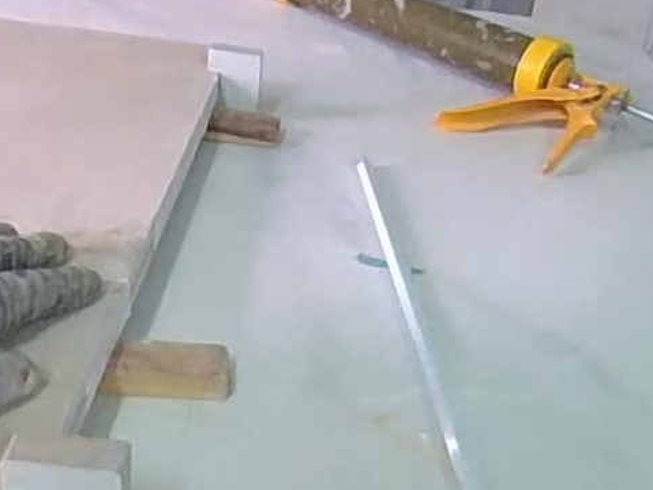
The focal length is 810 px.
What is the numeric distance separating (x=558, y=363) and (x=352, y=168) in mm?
232

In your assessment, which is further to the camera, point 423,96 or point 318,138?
point 423,96

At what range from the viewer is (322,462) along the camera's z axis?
14.52 inches

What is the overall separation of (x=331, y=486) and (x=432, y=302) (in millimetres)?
153

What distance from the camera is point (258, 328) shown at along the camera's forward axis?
44.6 cm

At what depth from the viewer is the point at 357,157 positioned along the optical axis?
0.626 m

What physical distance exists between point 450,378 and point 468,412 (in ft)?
0.078

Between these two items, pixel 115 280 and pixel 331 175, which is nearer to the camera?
pixel 115 280

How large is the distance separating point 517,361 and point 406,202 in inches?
6.68

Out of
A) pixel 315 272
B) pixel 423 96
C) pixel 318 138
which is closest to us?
pixel 315 272

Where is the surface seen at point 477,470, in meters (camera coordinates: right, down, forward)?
(0.070, 0.103, 0.372)

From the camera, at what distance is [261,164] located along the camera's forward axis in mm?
604

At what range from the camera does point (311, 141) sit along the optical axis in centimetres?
64.6

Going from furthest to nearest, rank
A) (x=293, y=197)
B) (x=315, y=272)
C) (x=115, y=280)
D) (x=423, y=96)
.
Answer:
(x=423, y=96), (x=293, y=197), (x=315, y=272), (x=115, y=280)

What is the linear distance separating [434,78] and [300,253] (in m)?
0.342

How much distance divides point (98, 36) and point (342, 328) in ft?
1.224

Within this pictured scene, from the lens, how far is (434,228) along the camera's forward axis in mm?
547

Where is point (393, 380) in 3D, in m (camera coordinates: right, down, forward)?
(0.034, 0.069, 0.416)

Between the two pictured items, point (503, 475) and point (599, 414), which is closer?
point (503, 475)

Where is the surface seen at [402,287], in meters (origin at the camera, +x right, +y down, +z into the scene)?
(0.046, 0.026, 0.490)

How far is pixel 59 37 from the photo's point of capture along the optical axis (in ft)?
2.210

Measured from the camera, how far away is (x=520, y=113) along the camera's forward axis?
27.46 inches

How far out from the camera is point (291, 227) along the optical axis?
1.757 ft
